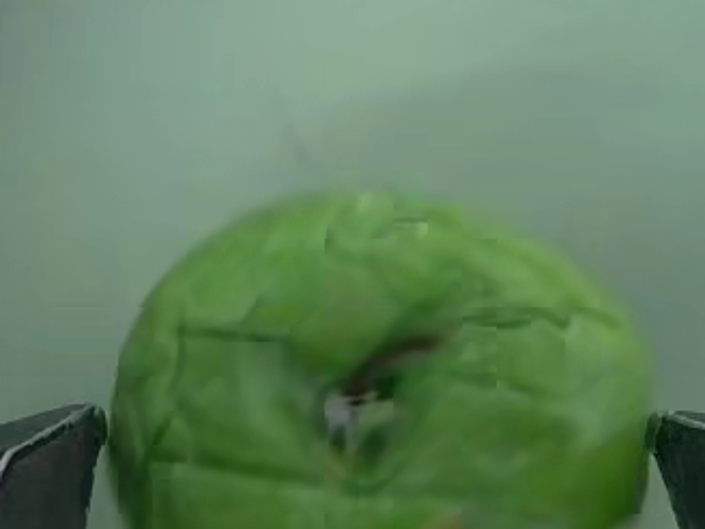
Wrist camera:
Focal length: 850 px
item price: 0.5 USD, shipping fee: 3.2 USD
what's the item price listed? 0.5 USD
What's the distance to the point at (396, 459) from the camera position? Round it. 8 cm
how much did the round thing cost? can't tell from a photo
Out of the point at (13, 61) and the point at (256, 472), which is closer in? the point at (256, 472)
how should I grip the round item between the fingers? gently, from both sides
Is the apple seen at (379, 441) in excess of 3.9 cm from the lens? yes
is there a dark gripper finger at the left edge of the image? Yes, a dark finger shows at the lower left.
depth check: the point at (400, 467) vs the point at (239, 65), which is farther the point at (239, 65)
